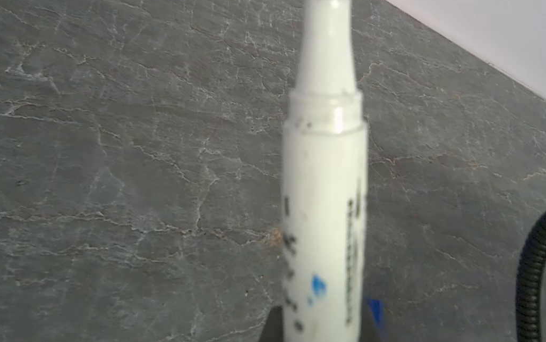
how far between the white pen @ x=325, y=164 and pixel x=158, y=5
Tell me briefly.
roughly 330 mm

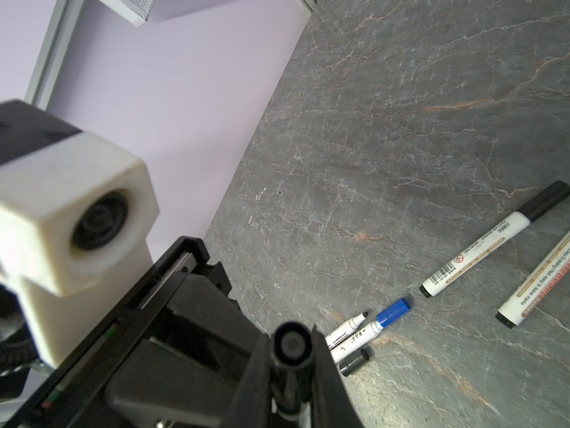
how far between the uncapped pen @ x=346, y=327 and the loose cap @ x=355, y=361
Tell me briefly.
roughly 33 mm

